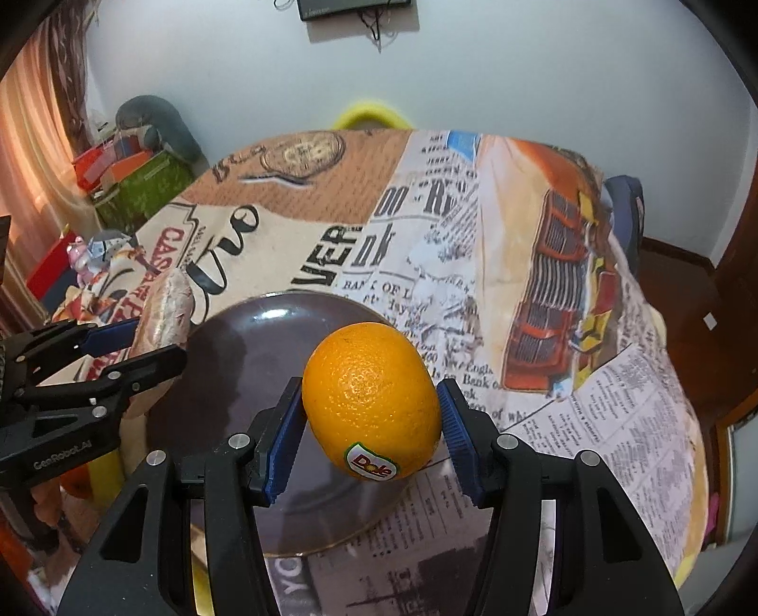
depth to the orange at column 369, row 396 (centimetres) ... 8.9
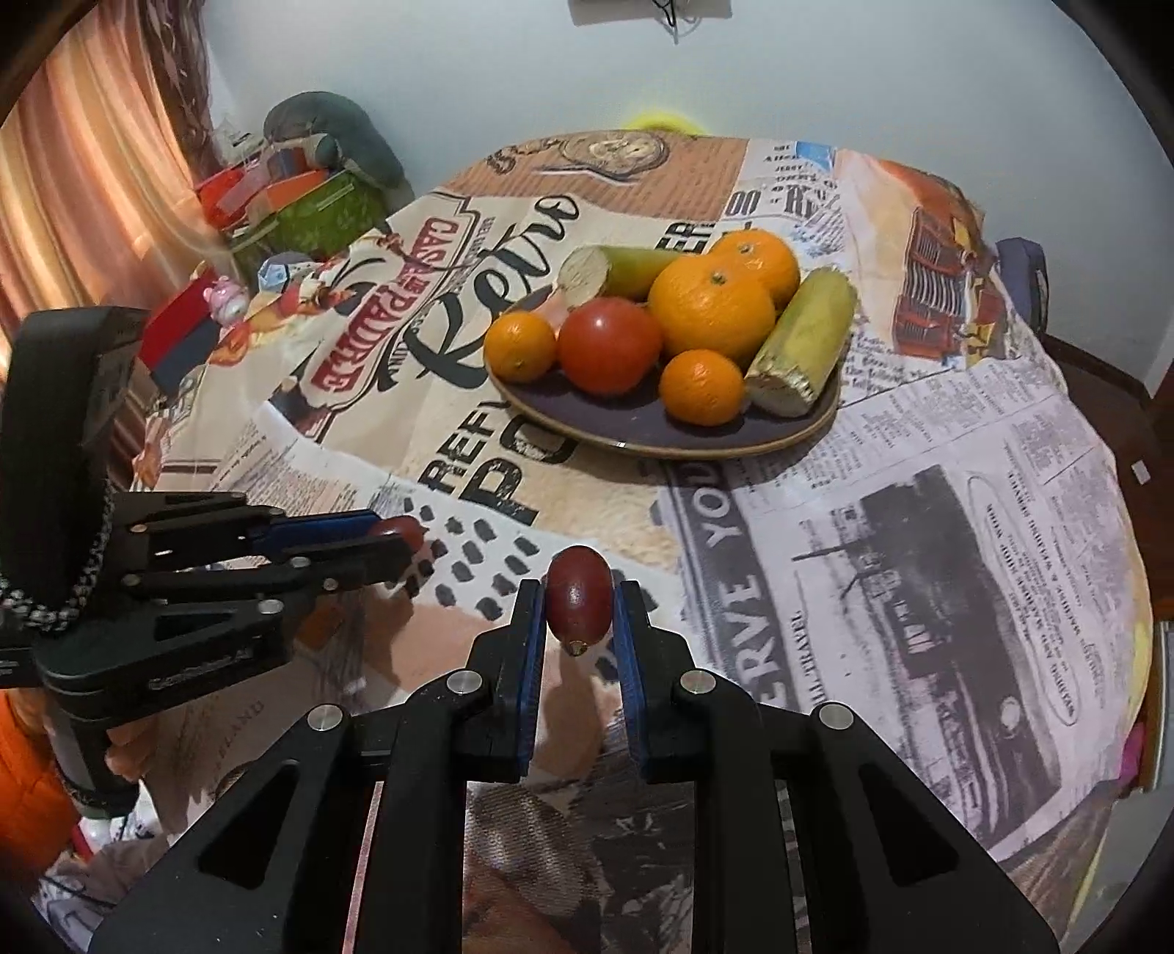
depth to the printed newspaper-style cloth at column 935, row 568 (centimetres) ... 14.2
